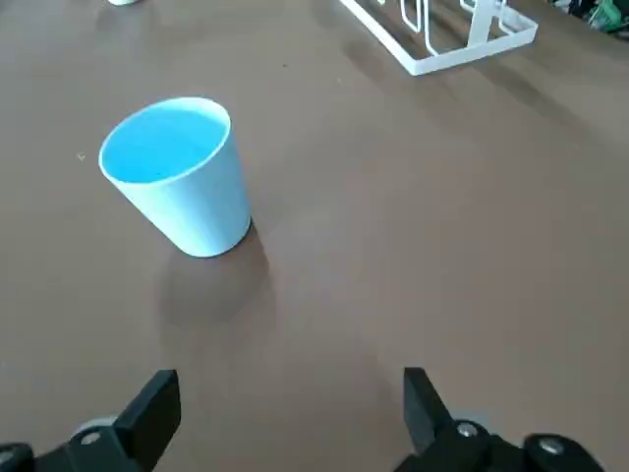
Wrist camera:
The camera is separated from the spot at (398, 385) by 20 cm.
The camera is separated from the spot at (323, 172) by 30 cm.
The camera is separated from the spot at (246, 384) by 21 cm.
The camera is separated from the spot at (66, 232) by 30 cm.
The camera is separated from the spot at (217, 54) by 44 cm.
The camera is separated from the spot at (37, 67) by 48 cm.
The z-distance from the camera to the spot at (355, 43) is 41 cm.
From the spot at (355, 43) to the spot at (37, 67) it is 40 cm.
